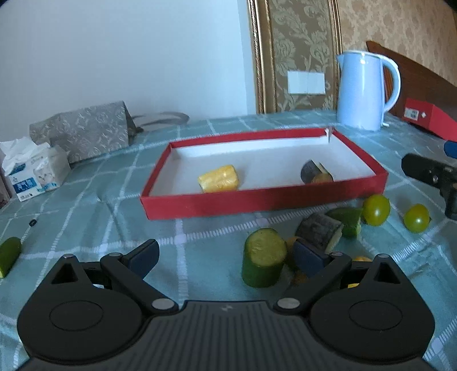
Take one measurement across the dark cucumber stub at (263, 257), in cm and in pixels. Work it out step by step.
True size: about 3.0 cm
Opposite edges: (243, 255), (284, 260)
Size in pixels = sqrt((284 - 243)^2 + (260 - 255)^2) = 41 px
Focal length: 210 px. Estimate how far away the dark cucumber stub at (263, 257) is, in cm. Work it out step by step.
Distance from the camera = focal length * true size / size in pixels = 210 * 3.0 / 41 = 15.4 cm
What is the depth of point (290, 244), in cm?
16.8
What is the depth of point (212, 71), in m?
0.707
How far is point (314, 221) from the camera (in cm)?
17.4
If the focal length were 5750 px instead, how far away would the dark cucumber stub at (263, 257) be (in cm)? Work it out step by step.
Distance from the camera = focal length * true size / size in pixels = 5750 * 3.0 / 41 = 420.7 cm
